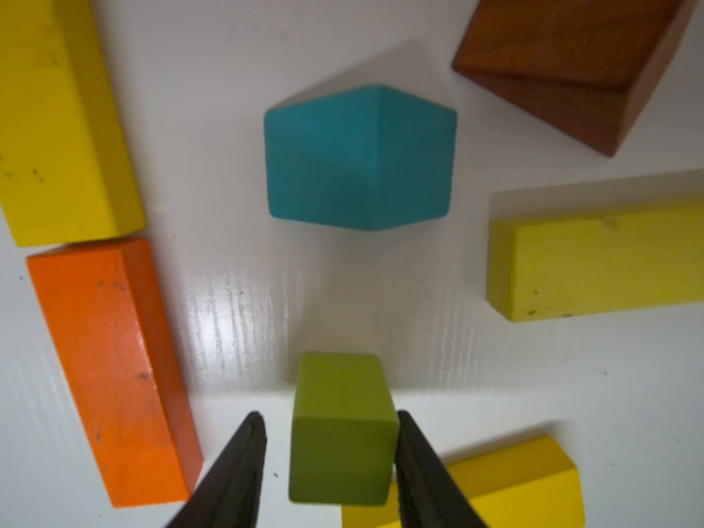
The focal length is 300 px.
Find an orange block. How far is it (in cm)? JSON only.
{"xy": [94, 281], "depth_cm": 9.0}
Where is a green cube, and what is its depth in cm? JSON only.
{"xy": [346, 424], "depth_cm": 8.2}
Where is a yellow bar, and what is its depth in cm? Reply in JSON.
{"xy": [23, 52], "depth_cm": 7.7}
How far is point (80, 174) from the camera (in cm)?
8.4
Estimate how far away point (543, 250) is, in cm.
9.3
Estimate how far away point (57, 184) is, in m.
0.08
